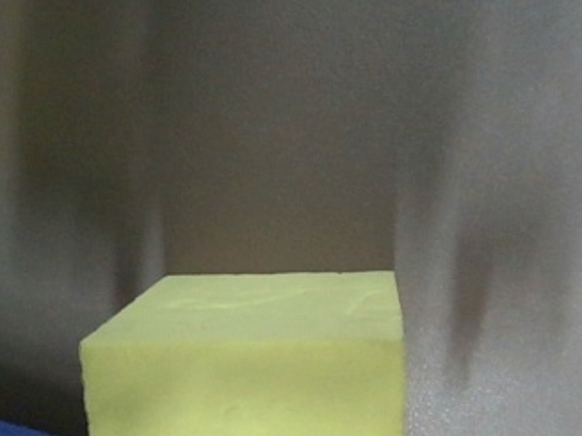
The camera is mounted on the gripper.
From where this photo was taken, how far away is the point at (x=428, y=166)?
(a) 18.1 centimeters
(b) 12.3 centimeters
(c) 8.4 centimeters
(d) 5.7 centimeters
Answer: a
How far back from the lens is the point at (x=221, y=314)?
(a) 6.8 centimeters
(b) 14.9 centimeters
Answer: b
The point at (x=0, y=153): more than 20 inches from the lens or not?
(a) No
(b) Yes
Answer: a
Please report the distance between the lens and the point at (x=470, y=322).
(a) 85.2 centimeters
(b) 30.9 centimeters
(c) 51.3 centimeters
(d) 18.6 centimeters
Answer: d
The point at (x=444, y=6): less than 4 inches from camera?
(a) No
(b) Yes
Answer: a
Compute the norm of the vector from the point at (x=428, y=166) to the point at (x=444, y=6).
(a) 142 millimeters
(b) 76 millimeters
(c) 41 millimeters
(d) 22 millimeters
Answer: c
